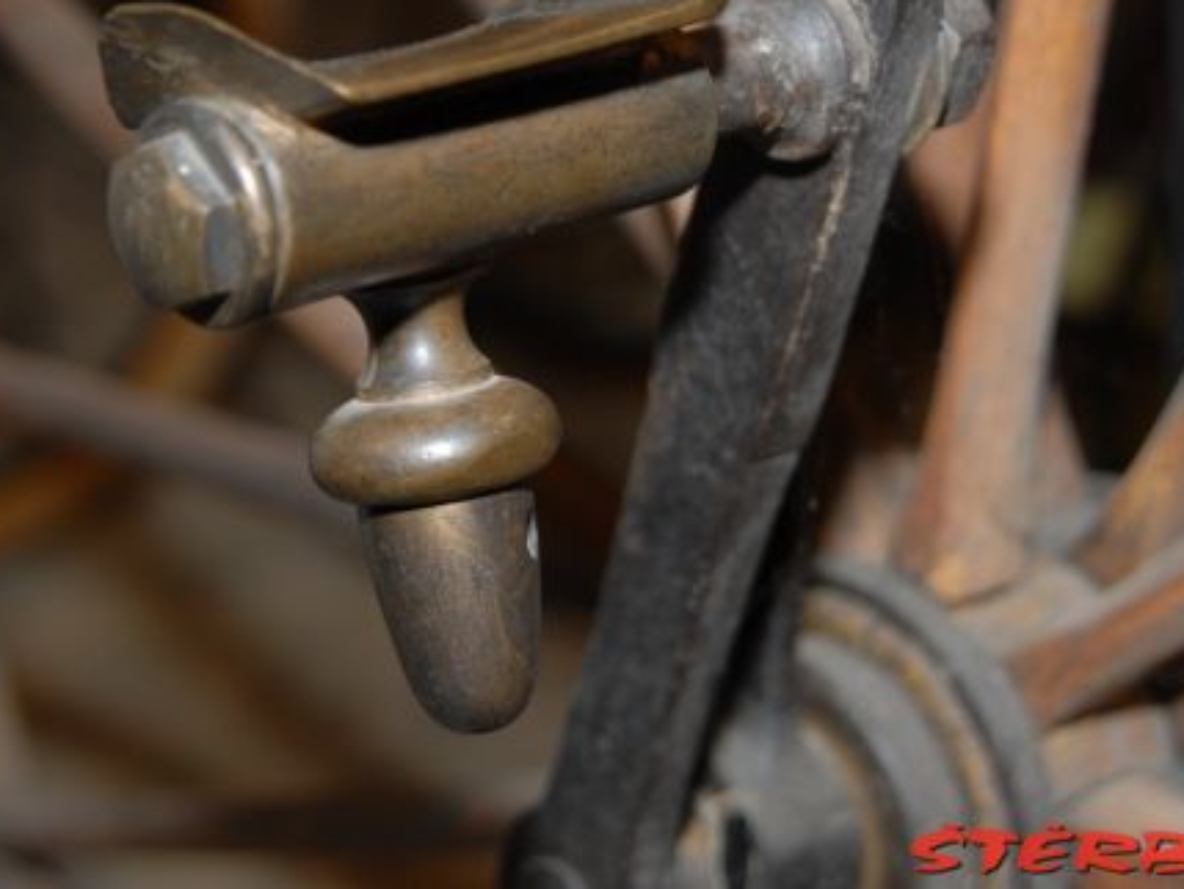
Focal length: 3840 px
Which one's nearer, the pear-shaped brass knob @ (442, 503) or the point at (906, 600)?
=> The pear-shaped brass knob @ (442, 503)
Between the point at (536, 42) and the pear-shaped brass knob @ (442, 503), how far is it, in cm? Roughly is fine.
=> 7cm
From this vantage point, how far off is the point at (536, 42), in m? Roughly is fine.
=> 0.52m
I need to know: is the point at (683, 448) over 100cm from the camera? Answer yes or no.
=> No
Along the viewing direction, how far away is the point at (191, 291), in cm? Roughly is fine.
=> 50cm
